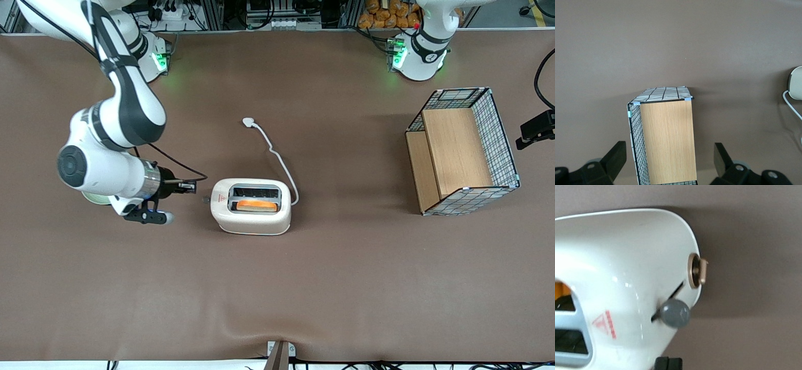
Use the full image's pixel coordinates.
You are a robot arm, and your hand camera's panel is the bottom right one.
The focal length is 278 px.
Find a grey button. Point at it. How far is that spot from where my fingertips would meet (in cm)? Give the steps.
Where the fingertips would meet: pixel (671, 367), depth: about 15.5 cm
Grey button: pixel (675, 313), depth: about 20.6 cm
Forward = object depth - fingertip depth = 20.6 - 15.5 = 5.1 cm
Right of the fingertips: about 0.0 cm
Down from the fingertips: about -2.3 cm
Total distance = sqrt(forward^2 + right^2 + down^2) = sqrt(5.1^2 + 0.0^2 + (-2.3)^2) = 5.6 cm
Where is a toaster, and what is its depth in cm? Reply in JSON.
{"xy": [600, 286], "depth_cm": 19.9}
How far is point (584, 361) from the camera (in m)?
0.24
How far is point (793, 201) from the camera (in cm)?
29.1
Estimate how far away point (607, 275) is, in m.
0.20
